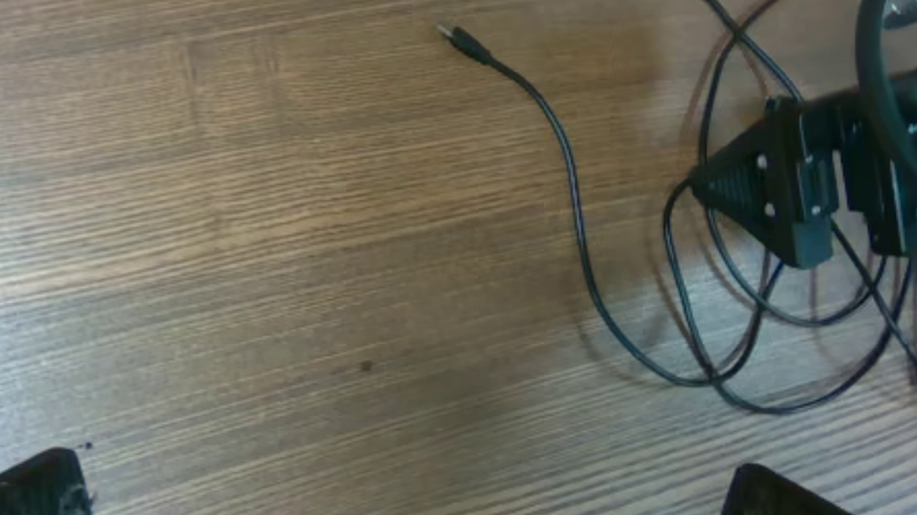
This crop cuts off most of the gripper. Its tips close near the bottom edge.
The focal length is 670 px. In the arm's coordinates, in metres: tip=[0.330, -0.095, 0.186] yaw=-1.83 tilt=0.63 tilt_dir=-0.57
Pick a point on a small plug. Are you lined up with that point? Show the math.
Small plug: at (460, 38)
Going straight down, the gripper lands at: (309, 397)
Error right in the picture ≈ 0.067 m
Error up in the picture ≈ 0.170 m
Picture right, in the arm's axes = (cos(yaw), sin(yaw)) = (cos(-1.83), sin(-1.83)) = (-0.256, -0.967)
Picture up, in the arm's axes = (-sin(yaw), cos(yaw)) = (0.967, -0.256)
Move = error right × picture right + error up × picture up = 0.067 × (-0.256, -0.967) + 0.170 × (0.967, -0.256) = (0.147, -0.108) m
Goal = tip + move = (0.330, -0.095) + (0.147, -0.108) = (0.477, -0.203) m
Length of the move = √(0.147² + (-0.108)²) = 0.182 m
Lined up (within 0.02 m)? 0.182 ≥ 0.02, so no
